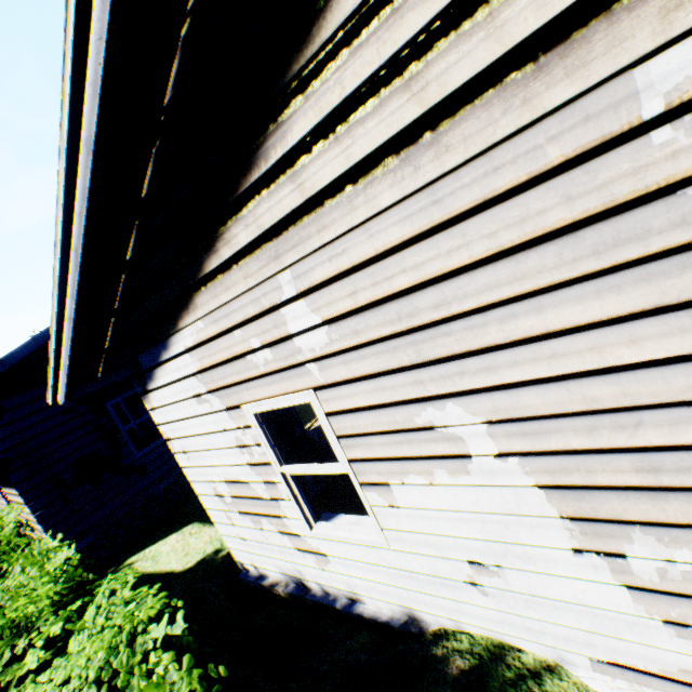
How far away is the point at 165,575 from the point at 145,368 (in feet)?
14.8

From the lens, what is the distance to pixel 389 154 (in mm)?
1826

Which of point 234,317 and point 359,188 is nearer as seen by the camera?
point 359,188

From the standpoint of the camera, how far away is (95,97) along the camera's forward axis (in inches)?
82.2

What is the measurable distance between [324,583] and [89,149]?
460 centimetres

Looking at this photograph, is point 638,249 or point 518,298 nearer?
point 638,249

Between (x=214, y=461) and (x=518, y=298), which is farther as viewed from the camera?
(x=214, y=461)

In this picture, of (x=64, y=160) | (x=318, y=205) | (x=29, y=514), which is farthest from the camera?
(x=29, y=514)

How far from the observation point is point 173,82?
239 centimetres

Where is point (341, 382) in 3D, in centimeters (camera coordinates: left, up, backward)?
(4, -28, -263)

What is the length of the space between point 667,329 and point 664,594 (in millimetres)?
1585

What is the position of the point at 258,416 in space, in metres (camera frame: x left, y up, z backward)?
(0.87, -0.71, -3.46)

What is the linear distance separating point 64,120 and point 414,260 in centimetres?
238

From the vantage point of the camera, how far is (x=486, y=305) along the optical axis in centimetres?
186

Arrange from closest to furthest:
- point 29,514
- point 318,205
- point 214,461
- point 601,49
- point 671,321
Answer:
1. point 601,49
2. point 671,321
3. point 318,205
4. point 214,461
5. point 29,514

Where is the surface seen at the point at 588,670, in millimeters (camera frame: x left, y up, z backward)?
(-1705, -2282, -2430)

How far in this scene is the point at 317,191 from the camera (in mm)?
2133

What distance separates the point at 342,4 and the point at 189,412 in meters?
3.92

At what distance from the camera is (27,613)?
2531mm

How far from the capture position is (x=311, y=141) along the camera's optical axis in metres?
2.03

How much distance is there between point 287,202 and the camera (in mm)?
2277

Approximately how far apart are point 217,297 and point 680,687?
13.6 ft

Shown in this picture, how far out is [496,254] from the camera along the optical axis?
1739mm
